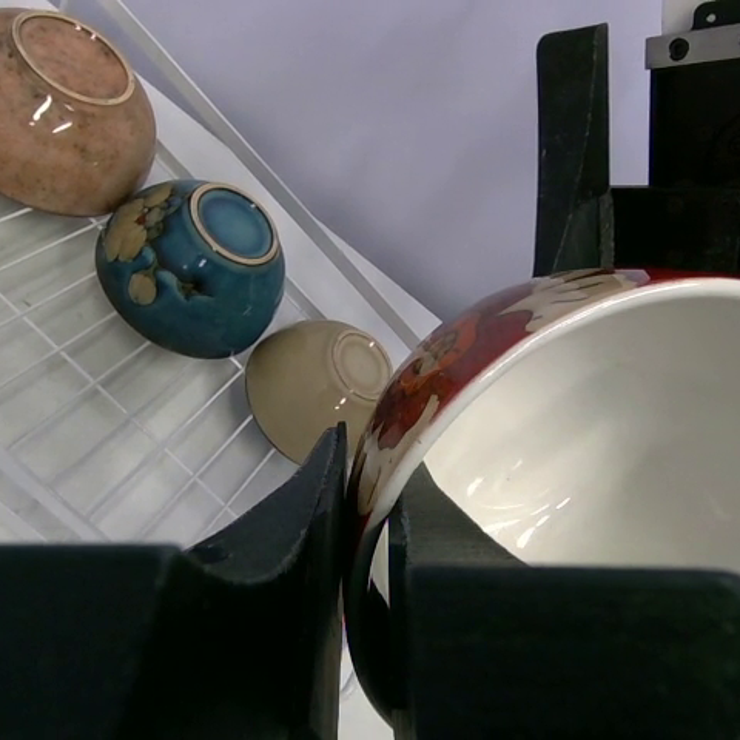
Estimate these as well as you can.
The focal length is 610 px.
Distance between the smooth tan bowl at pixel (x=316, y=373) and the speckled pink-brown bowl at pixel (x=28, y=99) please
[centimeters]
22.0 cm

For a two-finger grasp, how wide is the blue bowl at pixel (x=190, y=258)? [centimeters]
11.3 cm

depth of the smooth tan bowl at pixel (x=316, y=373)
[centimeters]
39.0 cm

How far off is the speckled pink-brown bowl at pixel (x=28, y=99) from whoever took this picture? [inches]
12.7 in

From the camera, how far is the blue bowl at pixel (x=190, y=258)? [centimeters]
35.0 cm

